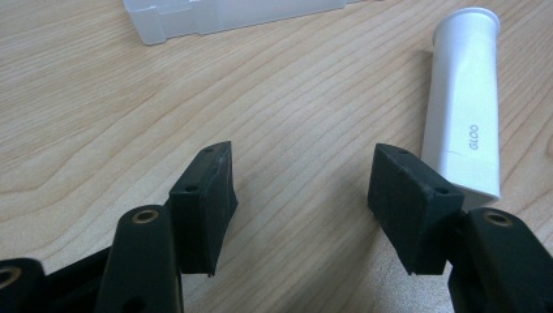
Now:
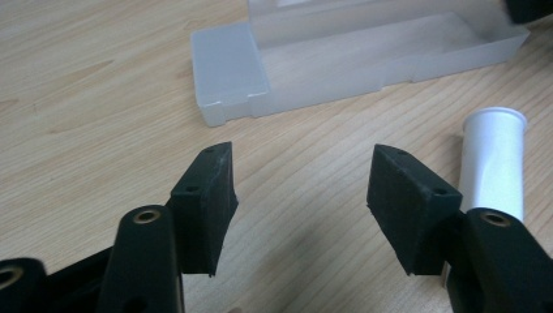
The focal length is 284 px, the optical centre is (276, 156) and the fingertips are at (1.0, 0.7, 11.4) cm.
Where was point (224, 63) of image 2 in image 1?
out of view
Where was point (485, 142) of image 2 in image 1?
[458, 45]
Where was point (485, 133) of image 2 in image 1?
[458, 35]
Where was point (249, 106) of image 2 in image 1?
[193, 19]
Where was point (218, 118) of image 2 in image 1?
[156, 31]
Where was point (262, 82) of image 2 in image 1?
out of view
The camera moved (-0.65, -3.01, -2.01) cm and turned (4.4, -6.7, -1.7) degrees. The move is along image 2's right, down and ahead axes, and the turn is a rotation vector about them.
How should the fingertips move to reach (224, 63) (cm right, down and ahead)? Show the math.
Match in image 1: out of view, so can't triangulate
Depth ≈ 18.4 cm
Right of the camera = (x - centre x) · depth / focal length = (224 - 276) · 18.4 / 284 = -3.4 cm
Down from the camera = (y - centre y) · depth / focal length = (63 - 156) · 18.4 / 284 = -6.0 cm
Offset = (right, down, depth) - fingertips = (-3.4, -6.0, 18.4) - (1.0, 0.7, 11.4) = (-4.4, -6.7, 7.0) cm
Would closing now pinch that exact spot? no
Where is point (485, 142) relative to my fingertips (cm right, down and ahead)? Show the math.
Match in image 1: (458, 45)
Lens distortion: small
Corrected for the turn = (458, 45) rotated by (-4.4, 6.7, 1.7) degrees = (506, 67)
Shift in y = 67 - 142 = -75 px
Pixels from centre = 67 - 156 = -89 px
Depth = (focal length · move down - pixels from centre · move ahead) / shift = (284 · (-3.01) - (-89) · (-2.01)) / (-75) = (-854.84 - 178.89) / (-75) = -1033.73 / (-75) = 13.8 cm
Right of the camera = (x - centre x) · depth / focal length = (485 - 276) · 13.8 / 284 = 10.2 cm
Down from the camera = (y - centre y) · depth / focal length = (142 - 156) · 13.8 / 284 = -0.7 cm
Offset = (right, down, depth) - fingertips = (10.2, -0.7, 13.8) - (1.0, 0.7, 11.4) = (9.2, -1.4, 2.4) cm
Would closing now pinch that exact spot? no
